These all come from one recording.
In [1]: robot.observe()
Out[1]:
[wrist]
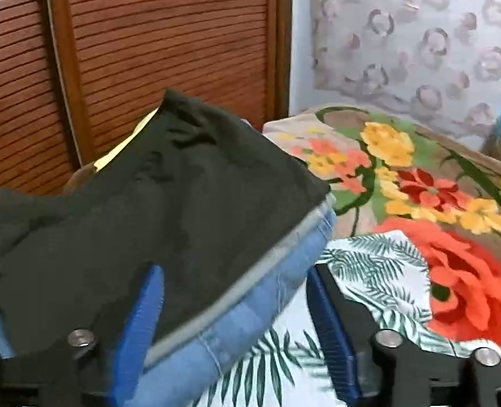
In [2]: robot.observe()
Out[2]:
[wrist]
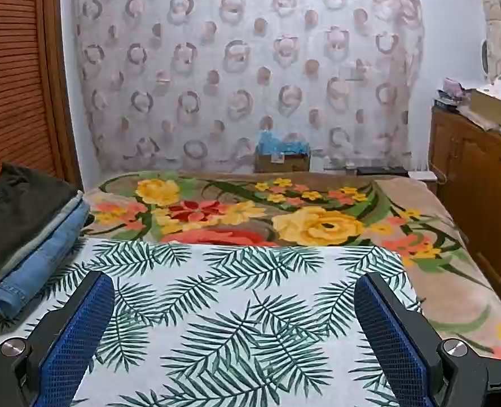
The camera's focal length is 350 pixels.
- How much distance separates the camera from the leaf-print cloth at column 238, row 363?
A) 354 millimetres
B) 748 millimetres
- A)
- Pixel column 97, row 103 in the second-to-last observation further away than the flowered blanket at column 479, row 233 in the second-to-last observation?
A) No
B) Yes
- B)
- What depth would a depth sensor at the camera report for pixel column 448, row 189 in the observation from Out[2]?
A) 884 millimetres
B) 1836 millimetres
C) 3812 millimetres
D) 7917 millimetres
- B)
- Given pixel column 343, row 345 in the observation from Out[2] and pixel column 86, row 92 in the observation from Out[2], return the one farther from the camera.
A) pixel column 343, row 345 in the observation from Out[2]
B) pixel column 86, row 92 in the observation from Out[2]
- B)
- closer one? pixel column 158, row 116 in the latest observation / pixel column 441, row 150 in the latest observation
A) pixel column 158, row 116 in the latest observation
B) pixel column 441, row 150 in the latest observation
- B)
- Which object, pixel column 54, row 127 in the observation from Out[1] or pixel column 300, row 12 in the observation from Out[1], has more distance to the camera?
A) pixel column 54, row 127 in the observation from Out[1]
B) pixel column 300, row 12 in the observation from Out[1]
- B)
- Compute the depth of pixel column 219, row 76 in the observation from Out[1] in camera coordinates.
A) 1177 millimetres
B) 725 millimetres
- A)
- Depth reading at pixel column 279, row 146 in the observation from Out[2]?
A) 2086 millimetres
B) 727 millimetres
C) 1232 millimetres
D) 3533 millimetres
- A)
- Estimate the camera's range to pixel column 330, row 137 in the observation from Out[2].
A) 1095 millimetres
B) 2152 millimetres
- B)
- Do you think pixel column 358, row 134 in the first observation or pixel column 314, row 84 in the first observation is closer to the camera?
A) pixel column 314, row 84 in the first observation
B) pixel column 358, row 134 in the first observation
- B)
